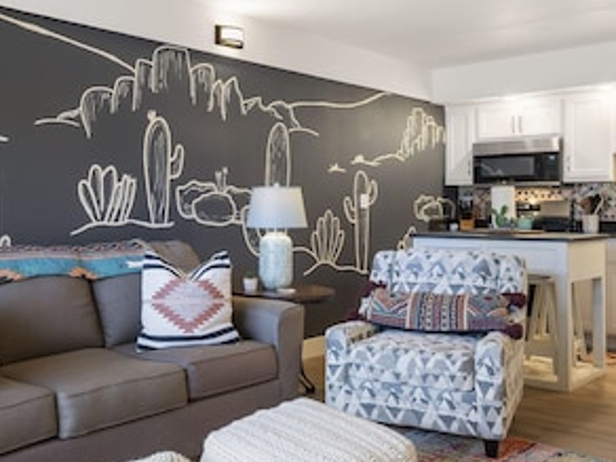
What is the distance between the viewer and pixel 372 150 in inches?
231

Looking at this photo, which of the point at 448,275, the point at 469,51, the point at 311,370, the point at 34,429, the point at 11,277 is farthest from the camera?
the point at 469,51

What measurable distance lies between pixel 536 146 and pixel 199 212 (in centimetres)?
326

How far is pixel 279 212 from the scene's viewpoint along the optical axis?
13.7 feet

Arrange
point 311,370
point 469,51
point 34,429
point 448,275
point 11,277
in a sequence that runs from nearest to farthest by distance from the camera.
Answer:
point 34,429 → point 11,277 → point 448,275 → point 311,370 → point 469,51

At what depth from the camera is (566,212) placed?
258 inches

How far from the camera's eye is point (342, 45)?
217 inches

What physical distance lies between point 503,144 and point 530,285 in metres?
2.03

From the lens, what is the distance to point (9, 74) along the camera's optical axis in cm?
330

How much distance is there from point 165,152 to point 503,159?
345cm

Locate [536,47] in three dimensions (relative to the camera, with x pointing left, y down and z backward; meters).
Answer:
(-1.81, -1.49, -5.89)

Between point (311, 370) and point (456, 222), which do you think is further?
point (456, 222)

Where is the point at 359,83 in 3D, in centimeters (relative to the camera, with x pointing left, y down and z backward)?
(-40, -120, -571)

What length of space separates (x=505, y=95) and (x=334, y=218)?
6.61 ft

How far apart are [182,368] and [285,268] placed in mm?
1371

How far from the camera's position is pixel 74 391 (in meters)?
2.49

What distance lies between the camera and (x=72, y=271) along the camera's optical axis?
10.7 feet

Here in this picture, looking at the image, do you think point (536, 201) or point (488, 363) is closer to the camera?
point (488, 363)

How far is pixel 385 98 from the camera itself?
6031mm

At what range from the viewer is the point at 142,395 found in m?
2.72

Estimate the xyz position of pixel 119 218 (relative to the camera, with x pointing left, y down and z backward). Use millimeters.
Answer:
(1090, -73, -3858)

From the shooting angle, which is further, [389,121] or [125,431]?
[389,121]

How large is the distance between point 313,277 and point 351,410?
1841mm
